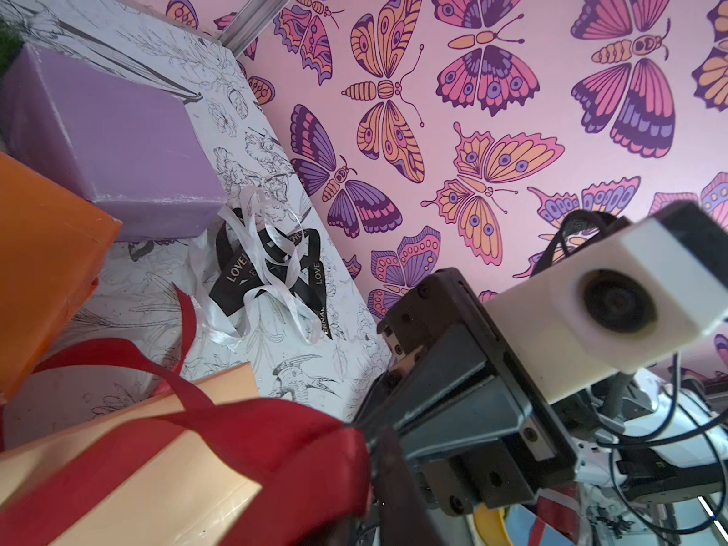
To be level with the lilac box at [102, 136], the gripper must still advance two hundred twelve millimetres.
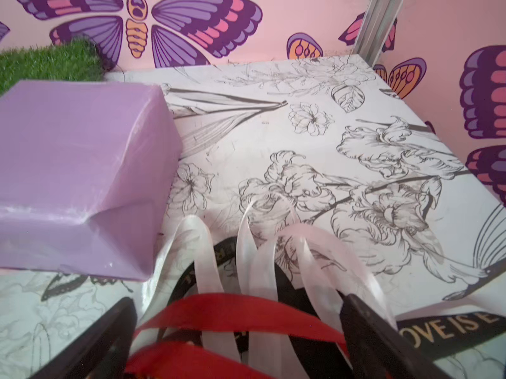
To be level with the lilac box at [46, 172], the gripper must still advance fifty-two millimetres.
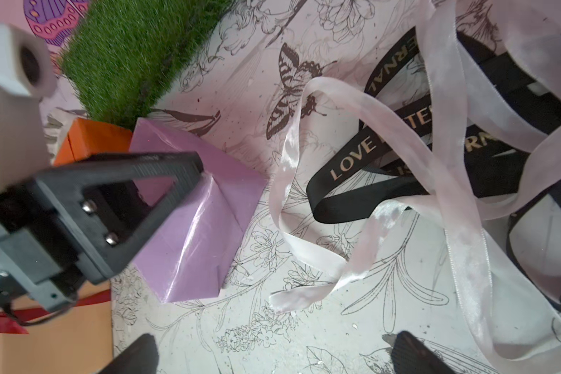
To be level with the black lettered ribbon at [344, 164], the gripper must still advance one hundred twenty-three millimetres.
